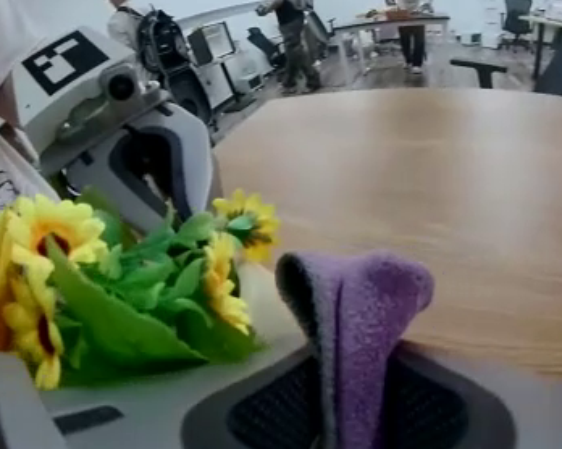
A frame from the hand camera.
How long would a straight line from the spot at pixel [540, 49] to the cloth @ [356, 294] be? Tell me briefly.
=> Estimated: 146.3 inches.
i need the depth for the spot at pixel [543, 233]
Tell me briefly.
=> 4.8 inches, roughly.
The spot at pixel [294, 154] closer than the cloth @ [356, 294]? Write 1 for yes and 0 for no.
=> 0
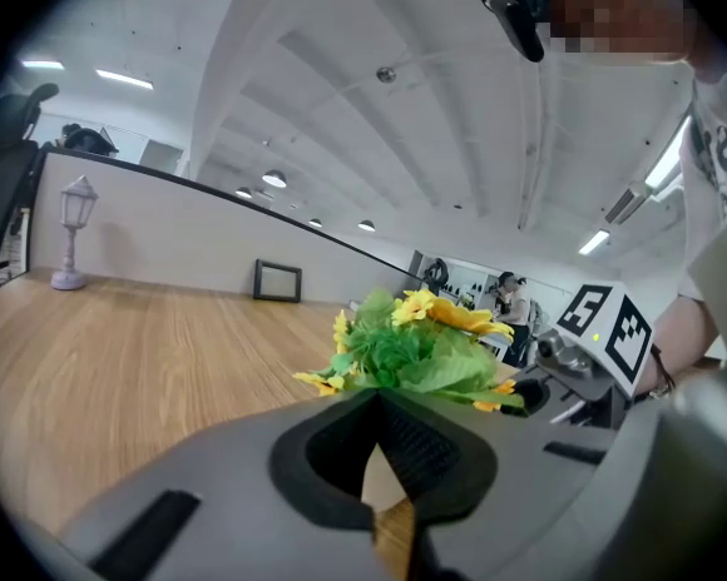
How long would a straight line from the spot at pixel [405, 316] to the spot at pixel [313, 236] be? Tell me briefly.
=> Estimated: 22.3 inches.
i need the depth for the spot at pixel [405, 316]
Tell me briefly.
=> 5.1 inches, roughly.
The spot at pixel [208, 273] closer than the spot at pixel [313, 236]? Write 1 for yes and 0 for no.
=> 1
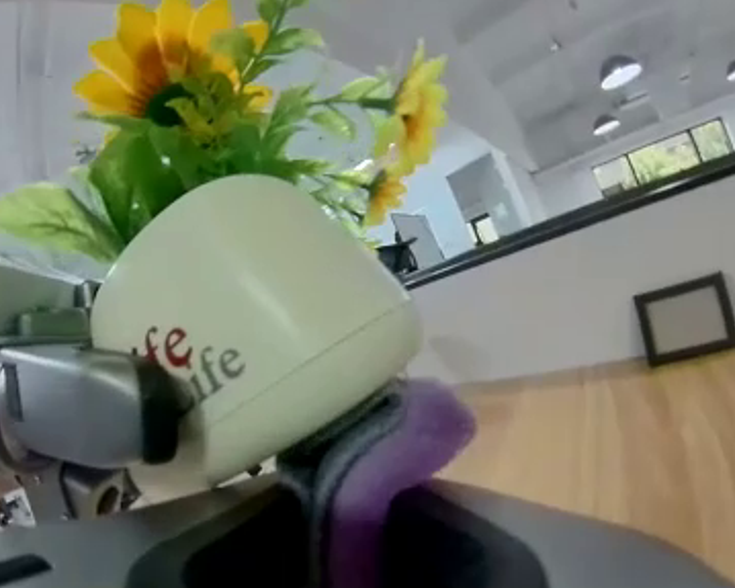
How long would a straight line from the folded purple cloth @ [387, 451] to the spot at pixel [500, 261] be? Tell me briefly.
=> Estimated: 21.2 inches.
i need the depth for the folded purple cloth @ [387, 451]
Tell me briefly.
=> 3.1 inches, roughly.
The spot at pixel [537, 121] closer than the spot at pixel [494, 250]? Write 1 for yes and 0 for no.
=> 0
